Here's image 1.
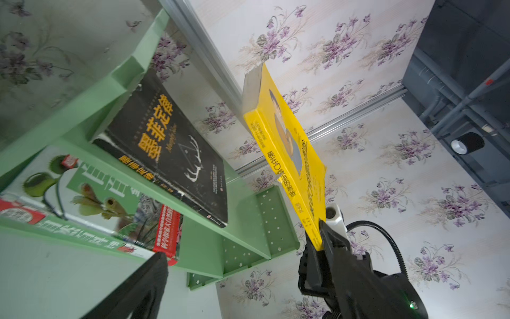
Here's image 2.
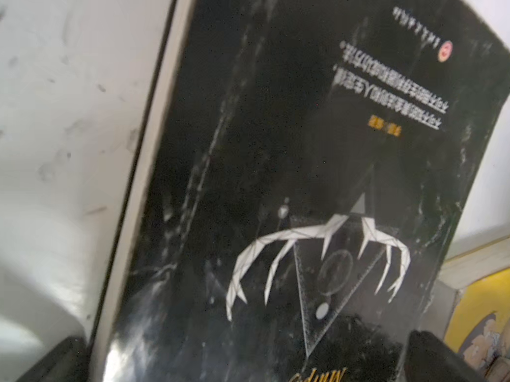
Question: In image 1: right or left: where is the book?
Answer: Left.

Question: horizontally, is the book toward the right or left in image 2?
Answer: Right.

